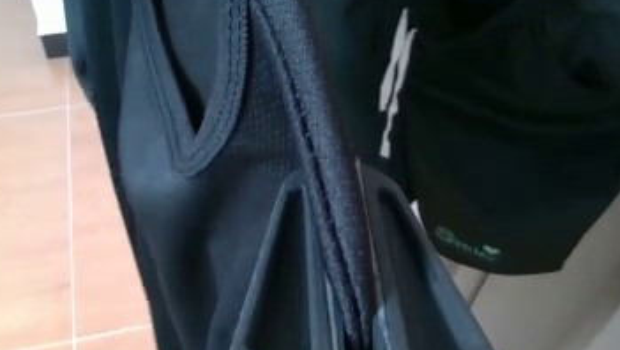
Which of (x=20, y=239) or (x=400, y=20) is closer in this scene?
(x=400, y=20)

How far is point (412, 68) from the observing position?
587mm

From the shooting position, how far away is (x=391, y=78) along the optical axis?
590mm

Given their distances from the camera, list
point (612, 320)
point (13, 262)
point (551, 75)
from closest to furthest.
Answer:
1. point (551, 75)
2. point (612, 320)
3. point (13, 262)

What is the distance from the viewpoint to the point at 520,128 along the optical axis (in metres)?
0.57

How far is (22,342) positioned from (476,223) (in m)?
1.07

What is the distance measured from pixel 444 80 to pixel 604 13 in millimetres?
152

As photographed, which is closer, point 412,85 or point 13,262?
point 412,85

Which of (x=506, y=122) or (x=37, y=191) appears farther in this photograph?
(x=37, y=191)

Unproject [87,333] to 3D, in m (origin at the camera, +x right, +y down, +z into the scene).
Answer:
(-0.511, 0.363, 1.273)

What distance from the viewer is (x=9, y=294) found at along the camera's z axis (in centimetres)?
131.5

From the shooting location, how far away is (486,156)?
0.61m

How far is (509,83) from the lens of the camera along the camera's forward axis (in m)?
0.55

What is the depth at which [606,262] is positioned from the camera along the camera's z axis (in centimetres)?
74.9

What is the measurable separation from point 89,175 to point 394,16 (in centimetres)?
125.0

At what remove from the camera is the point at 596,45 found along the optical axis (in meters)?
0.50

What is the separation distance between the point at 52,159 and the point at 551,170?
4.654 ft

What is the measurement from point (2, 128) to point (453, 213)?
1484mm

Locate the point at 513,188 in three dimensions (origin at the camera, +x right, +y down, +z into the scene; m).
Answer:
(0.215, 0.015, 0.612)

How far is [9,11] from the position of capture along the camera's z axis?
2061 millimetres

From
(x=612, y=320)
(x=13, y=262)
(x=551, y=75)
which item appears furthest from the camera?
(x=13, y=262)

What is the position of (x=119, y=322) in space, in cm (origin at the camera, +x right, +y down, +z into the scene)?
(-44.5, 34.4, 129.9)

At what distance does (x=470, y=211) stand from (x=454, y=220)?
2.6 cm
